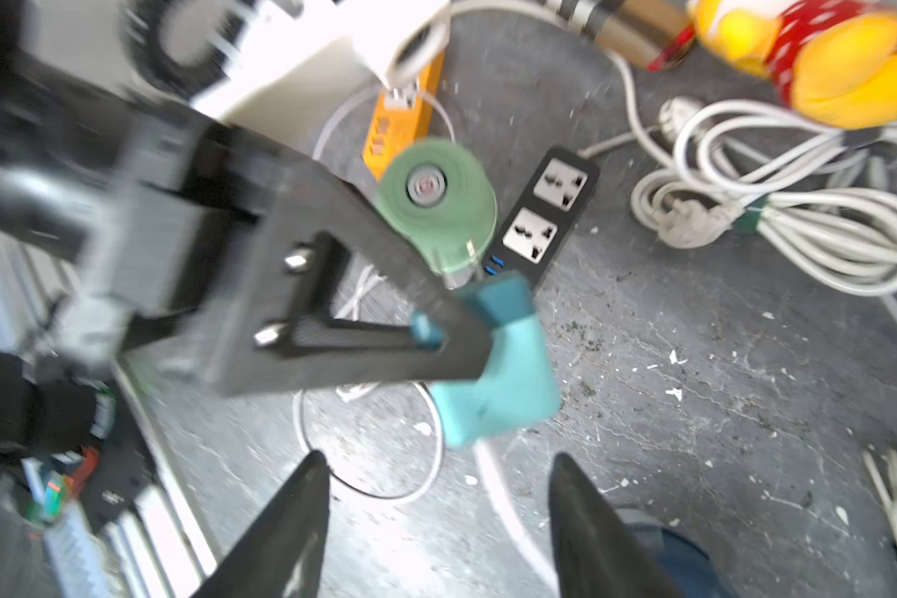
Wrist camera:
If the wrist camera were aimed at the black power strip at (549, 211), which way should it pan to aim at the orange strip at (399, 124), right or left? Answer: left
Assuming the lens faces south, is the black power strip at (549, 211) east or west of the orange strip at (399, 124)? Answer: west
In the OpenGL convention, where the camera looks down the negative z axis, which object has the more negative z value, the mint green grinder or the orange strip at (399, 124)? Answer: the orange strip
